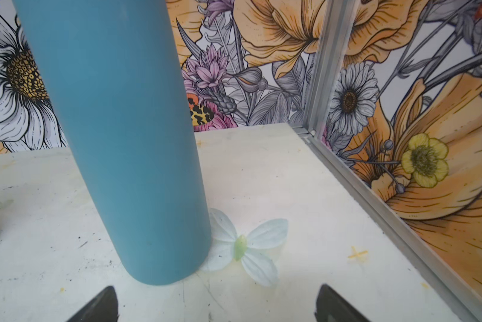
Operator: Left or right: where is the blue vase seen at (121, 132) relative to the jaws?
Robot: Left.
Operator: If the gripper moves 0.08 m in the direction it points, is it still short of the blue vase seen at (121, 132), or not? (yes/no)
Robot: No.
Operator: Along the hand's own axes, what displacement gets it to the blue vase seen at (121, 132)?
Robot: Left 0.057 m, up 0.058 m, forward 0.062 m.
